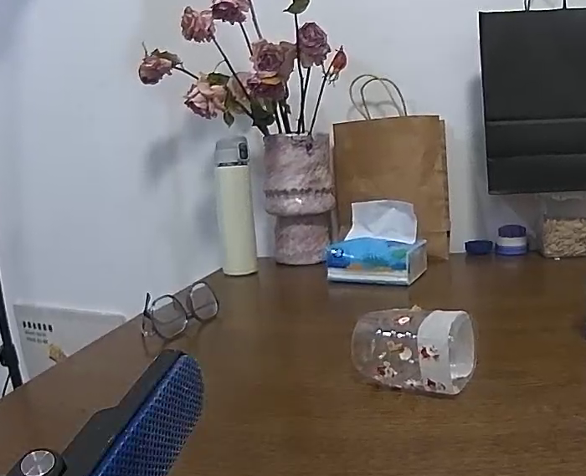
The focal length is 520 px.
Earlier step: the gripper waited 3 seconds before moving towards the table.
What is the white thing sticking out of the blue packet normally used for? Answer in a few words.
Wiping hands or faces
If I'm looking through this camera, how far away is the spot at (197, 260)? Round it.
Roughly 114 centimetres from the viewpoint.
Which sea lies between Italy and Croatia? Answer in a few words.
The Adriatic Sea
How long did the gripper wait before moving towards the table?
The gripper waited 3 seconds.
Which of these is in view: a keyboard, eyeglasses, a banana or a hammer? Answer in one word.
Eyeglasses
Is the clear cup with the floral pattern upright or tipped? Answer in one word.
Tipped
